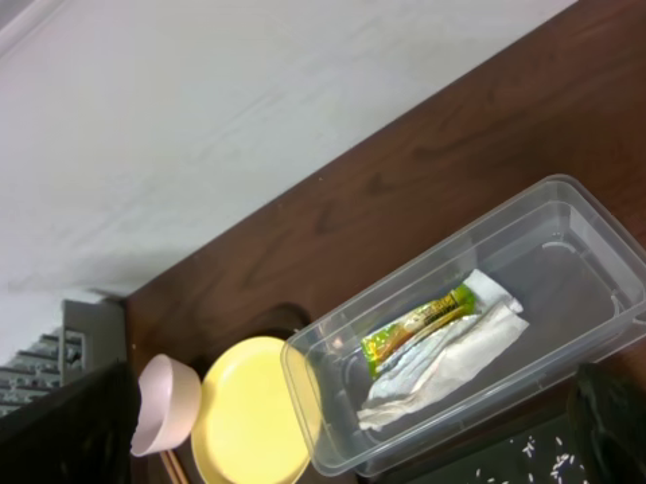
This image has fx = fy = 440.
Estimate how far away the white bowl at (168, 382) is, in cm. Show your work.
True span ~ 10.5 cm
Edge pixels: (162, 449), (173, 359)
Apparent span = sqrt((173 - 162)**2 + (449 - 359)**2) = 91 px
Depth = focal length * true span / apparent span = 440 * 10.5 / 91 = 50.8 cm
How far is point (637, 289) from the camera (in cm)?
33.4
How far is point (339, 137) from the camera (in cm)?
60.8
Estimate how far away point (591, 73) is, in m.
0.508
